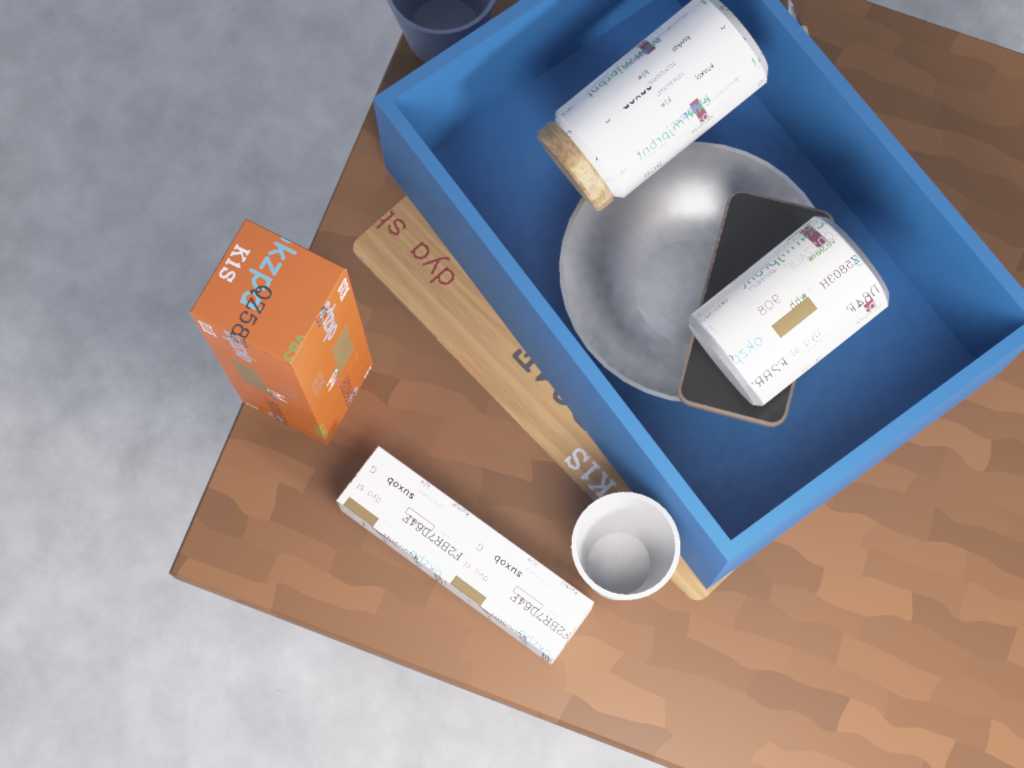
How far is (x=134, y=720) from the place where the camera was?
176.8cm

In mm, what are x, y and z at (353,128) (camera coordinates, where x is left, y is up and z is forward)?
(177, 285, 1938)

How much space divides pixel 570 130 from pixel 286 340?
0.836 ft

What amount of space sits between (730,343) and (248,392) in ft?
1.067

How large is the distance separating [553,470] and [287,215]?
0.801m

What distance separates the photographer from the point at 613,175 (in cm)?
113.5

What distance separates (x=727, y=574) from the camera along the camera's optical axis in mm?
1180

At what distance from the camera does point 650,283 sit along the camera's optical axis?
122.7 centimetres

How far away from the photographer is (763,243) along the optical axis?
3.832 ft

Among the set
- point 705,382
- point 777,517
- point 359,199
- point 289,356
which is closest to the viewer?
point 289,356

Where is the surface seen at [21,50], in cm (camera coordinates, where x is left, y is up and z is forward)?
(55.4, 37.7, 196.2)

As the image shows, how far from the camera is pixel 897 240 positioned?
120.7 centimetres

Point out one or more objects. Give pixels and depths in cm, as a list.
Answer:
- jar (654, 102): 112.5 cm
- can (789, 309): 107.6 cm

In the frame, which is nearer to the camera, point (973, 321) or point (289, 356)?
point (289, 356)

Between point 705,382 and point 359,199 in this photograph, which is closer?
point 705,382

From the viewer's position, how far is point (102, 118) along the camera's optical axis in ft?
6.366

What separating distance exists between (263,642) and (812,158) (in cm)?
83.6

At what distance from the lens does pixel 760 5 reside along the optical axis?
1.167 metres
